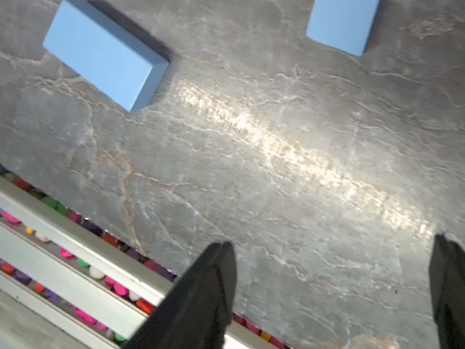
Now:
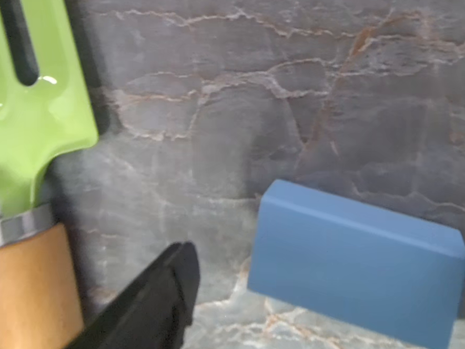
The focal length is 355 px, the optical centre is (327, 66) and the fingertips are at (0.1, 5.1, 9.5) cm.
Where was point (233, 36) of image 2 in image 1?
out of view
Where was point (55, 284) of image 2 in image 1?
out of view
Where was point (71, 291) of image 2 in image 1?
out of view
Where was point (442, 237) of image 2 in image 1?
[156, 60]
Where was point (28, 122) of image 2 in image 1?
out of view
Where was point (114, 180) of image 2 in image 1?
out of view
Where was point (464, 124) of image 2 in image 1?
[186, 5]
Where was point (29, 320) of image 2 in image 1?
out of view
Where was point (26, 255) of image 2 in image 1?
out of view
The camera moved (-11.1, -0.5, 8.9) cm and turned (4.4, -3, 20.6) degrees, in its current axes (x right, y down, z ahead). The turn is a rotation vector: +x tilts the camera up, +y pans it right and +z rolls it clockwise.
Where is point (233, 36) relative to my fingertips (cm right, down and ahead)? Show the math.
Match in image 1: out of view, so can't triangulate
Depth ~ 11.6 cm
Right of the camera = (x - centre x) * depth / focal length = (233 - 327) * 11.6 / 355 = -3.1 cm
Down from the camera = (y - centre y) * depth / focal length = (36 - 66) * 11.6 / 355 = -1.0 cm
Offset = (right, down, depth) - fingertips = (-3.1, -1.0, 11.6) - (0.1, 5.1, 9.5) = (-3.2, -6.1, 2.1) cm
Between the fingers? no
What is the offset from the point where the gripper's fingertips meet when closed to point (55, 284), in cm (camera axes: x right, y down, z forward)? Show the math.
Match in image 1: out of view, so can't triangulate
Depth ~ 11.6 cm
Right of the camera ~ -8.9 cm
Down from the camera ~ 6.7 cm
Offset = (right, down, depth) - fingertips = (-8.9, 6.7, 11.6) - (0.1, 5.1, 9.5) = (-9.0, 1.6, 2.1) cm
Between the fingers? no
